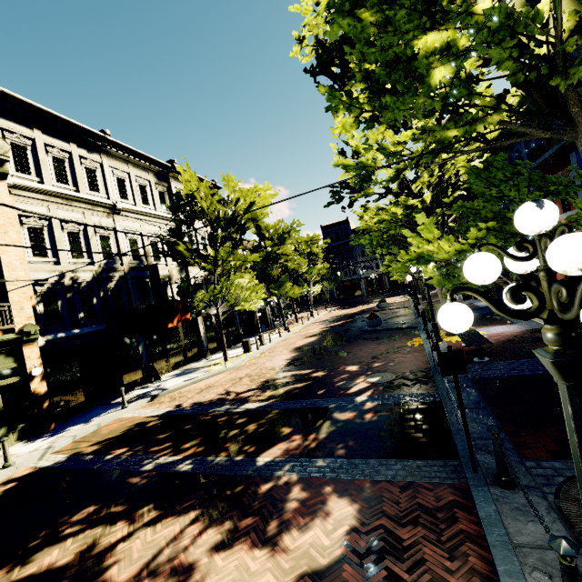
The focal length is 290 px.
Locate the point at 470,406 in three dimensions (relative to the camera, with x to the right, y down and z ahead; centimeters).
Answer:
(415, 266, 673)

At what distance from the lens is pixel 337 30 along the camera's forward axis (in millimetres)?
3414

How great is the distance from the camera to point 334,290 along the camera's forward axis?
54.0 metres

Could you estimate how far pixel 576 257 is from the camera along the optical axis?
1626 millimetres

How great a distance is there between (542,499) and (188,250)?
51.4 ft

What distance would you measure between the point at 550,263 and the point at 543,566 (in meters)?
3.58

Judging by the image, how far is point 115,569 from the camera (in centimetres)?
437

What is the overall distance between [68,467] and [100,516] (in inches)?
138

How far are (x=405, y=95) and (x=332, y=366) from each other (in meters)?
10.7

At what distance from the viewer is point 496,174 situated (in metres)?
4.56

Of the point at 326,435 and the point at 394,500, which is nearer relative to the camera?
the point at 394,500

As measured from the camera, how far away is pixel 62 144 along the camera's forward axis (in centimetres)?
1455

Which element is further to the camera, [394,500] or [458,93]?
[394,500]

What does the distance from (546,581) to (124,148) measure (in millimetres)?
22500

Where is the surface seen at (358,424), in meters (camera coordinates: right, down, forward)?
(1.68, 3.31, 7.23)

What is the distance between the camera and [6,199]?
1148 cm

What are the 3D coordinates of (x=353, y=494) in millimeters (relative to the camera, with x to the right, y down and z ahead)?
(1049, 3421, 4898)

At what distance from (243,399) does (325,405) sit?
11.5 feet

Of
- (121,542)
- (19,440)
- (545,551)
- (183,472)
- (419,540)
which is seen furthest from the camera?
(19,440)

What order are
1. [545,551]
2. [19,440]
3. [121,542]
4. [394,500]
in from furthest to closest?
[19,440] > [121,542] > [394,500] > [545,551]

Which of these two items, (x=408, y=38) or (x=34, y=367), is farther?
(x=34, y=367)

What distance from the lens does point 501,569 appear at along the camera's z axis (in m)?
3.15

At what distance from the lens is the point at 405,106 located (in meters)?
4.05
